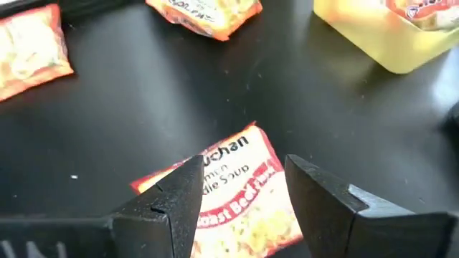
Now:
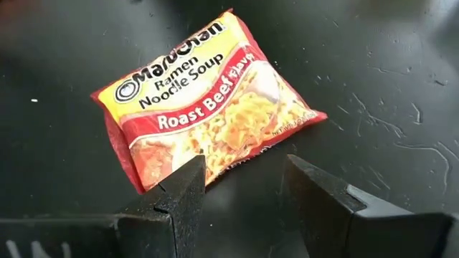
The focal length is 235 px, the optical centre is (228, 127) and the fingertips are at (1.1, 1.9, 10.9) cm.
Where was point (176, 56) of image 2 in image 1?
[209, 161]
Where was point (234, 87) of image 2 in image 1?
[257, 195]
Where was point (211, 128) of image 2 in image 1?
[236, 230]
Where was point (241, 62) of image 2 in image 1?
[263, 174]
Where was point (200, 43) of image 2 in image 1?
[230, 152]
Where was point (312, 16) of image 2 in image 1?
[317, 128]
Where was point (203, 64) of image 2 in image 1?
[232, 172]
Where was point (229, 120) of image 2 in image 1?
[251, 225]
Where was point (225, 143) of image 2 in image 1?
[248, 245]
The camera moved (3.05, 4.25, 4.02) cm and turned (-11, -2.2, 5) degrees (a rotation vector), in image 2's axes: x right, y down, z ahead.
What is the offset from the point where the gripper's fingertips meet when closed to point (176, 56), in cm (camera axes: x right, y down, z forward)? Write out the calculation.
Match in image 1: (209, 161)
Lens distortion: small
With the camera's turn undone = (209, 161) rotated by (11, 2.2, -5) degrees = (219, 117)
Shift in y = 117 − 56 = 61 px
Pixels from centre = 117 − 127 = -10 px
Depth = (focal length × move down − pixels from centre × move ahead) ÷ shift = (235 × 4.25 − (-10) × 4.02) ÷ 61 = (998.75 − (-40.2)) ÷ 61 = 1038.95 ÷ 61 = 17.0 cm
Right of the camera = (x − centre x) × depth ÷ focal length = (176 − 228) × 17.0 ÷ 235 = -3.8 cm
Down from the camera = (y − centre y) × depth ÷ focal length = (56 − 127) × 17.0 ÷ 235 = -5.1 cm
From the fingertips = (right, down, depth) − fingertips = (-3.8, -5.1, 17.0) − (1.1, 1.9, 10.9) = (-4.9, -7.0, 6.1) cm
Between the fingers? no
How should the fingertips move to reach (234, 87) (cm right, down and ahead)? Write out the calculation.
Match in image 1: (257, 195)
Lens distortion: small
With the camera's turn undone = (257, 195) rotated by (11, 2.2, -5) degrees = (269, 145)
Shift in y = 145 − 87 = 58 px
Pixels from centre = 145 − 127 = 18 px
Depth = (focal length × move down − pixels from centre × move ahead) ÷ shift = (235 × 4.25 − 18 × 4.02) ÷ 58 = (998.75 − 72.36) ÷ 58 = 926.39 ÷ 58 = 16.0 cm
Right of the camera = (x − centre x) × depth ÷ focal length = (234 − 228) × 16.0 ÷ 235 = 0.4 cm
Down from the camera = (y − centre y) × depth ÷ focal length = (87 − 127) × 16.0 ÷ 235 = -2.7 cm
From the fingertips = (right, down, depth) − fingertips = (0.4, -2.7, 16.0) − (1.1, 1.9, 10.9) = (-0.7, -4.6, 5.1) cm
Between the fingers? no
